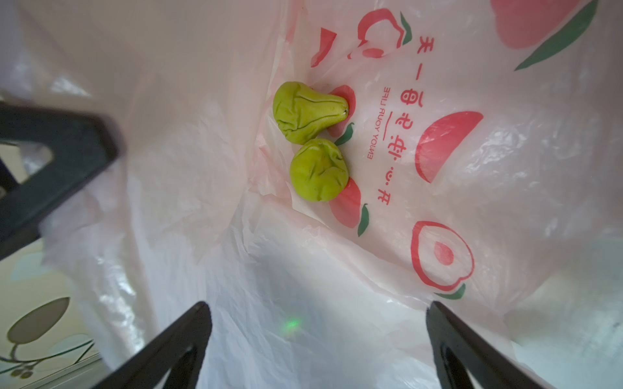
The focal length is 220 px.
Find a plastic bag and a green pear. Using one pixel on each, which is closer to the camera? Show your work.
Plastic bag: pixel (442, 246), depth ≈ 18.4 cm
Green pear: pixel (306, 111), depth ≈ 23.0 cm
Depths: 18.4 < 23.0
Closer to the camera: plastic bag
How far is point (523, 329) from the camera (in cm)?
15.2
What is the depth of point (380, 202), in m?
0.225
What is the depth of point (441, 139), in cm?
17.2
